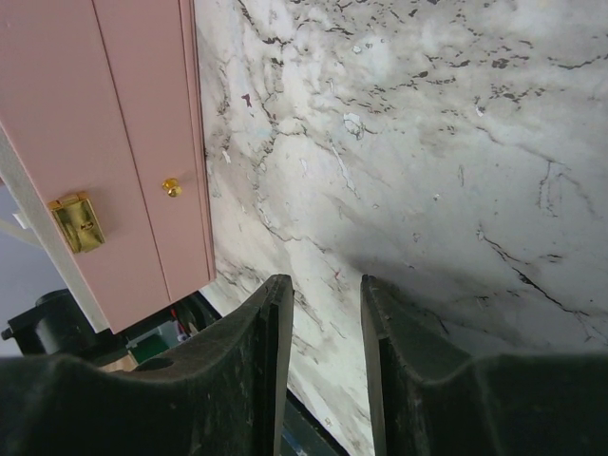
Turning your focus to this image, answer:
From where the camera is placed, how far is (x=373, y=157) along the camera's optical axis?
0.120 m

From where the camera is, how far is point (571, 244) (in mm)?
81

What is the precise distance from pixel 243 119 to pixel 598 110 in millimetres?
136

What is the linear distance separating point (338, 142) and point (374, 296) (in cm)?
5.0

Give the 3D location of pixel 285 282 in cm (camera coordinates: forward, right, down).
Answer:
(13.5, -0.6, 1.8)

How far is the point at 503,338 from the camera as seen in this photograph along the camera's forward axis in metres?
0.107

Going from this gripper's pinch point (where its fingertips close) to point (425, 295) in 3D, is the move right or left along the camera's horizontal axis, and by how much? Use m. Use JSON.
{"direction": "right", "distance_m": 0.030}

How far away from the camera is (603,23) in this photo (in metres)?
0.061

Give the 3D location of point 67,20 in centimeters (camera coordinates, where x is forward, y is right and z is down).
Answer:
(14.6, -8.0, -7.0)

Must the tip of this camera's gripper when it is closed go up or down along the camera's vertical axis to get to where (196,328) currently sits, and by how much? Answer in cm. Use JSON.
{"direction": "down", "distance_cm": 9.2}

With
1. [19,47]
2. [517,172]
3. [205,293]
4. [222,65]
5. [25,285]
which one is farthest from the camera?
[25,285]

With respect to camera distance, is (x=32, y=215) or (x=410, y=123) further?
(x=32, y=215)

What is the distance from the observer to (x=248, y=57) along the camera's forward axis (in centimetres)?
15.3

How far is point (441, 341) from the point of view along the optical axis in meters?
0.082

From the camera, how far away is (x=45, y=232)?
0.671ft

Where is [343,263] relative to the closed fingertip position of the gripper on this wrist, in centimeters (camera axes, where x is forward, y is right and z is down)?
(1.1, 0.7, -0.6)

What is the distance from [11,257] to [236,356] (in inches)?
28.86

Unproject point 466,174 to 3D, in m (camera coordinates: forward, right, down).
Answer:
(0.095, 0.039, -0.013)

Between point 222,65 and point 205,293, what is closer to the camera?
point 222,65

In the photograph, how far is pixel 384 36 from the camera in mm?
99

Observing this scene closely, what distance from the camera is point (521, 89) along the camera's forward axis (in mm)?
77

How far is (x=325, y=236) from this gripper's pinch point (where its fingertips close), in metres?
0.021

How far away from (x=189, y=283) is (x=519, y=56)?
0.882ft

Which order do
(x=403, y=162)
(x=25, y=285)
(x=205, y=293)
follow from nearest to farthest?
(x=403, y=162) < (x=205, y=293) < (x=25, y=285)

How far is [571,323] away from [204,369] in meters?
0.080

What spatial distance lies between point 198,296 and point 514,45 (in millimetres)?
391
